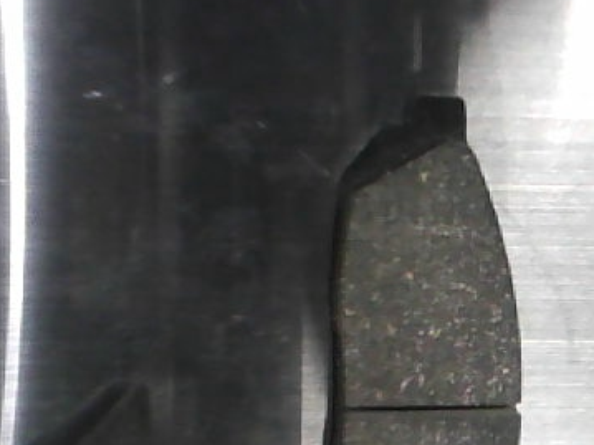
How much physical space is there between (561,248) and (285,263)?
0.054 m

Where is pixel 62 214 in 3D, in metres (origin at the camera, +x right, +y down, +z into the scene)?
(-0.042, -0.001, 0.155)

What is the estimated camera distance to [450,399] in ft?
0.476

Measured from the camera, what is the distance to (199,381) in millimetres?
159

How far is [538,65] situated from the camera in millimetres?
153

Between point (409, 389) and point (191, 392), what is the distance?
43mm

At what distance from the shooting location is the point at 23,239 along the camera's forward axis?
0.155 metres

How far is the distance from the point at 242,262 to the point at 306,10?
48 mm

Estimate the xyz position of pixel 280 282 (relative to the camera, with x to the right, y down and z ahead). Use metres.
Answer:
(-0.003, 0.011, 0.157)

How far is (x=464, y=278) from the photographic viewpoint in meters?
0.143

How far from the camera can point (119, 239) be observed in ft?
0.510

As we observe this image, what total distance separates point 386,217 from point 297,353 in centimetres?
3.4

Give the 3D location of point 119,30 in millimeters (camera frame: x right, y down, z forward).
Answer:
(-31, -34, 152)

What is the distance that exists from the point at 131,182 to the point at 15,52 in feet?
0.097

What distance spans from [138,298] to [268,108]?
0.043m

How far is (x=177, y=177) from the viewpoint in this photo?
0.154 meters

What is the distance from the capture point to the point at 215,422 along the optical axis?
0.159 m

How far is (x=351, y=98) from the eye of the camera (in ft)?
0.502
